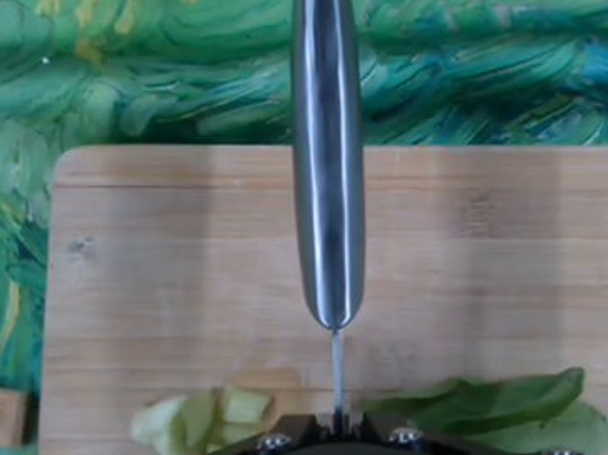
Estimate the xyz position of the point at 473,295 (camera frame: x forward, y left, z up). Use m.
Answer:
(0.298, -0.067, -0.027)

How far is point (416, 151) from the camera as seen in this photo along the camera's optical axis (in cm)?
30.7

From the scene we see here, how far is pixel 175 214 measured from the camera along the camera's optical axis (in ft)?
1.01

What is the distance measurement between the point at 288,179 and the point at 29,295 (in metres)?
0.12

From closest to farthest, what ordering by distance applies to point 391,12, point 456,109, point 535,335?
point 535,335, point 456,109, point 391,12

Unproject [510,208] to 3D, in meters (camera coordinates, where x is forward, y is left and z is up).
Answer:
(0.302, -0.083, 0.008)

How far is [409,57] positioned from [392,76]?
0.01 m

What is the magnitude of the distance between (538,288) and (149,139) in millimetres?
169

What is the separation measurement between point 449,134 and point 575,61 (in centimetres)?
5.9

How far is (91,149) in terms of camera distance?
314 millimetres

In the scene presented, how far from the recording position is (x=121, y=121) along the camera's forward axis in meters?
0.32

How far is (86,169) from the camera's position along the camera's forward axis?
31.2 centimetres

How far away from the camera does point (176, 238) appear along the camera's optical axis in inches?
12.03

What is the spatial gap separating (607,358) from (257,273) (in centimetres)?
14.2

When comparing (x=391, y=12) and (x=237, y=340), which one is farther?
(x=391, y=12)

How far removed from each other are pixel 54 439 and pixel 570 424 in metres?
0.20

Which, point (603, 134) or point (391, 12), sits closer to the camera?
point (603, 134)

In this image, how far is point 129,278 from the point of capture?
30.4 cm

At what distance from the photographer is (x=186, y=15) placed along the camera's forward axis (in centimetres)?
33.5

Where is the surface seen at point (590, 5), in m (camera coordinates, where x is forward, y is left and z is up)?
(0.335, -0.129, 0.100)

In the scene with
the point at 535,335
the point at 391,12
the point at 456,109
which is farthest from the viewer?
the point at 391,12

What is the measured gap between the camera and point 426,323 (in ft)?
0.97

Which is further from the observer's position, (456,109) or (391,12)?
(391,12)
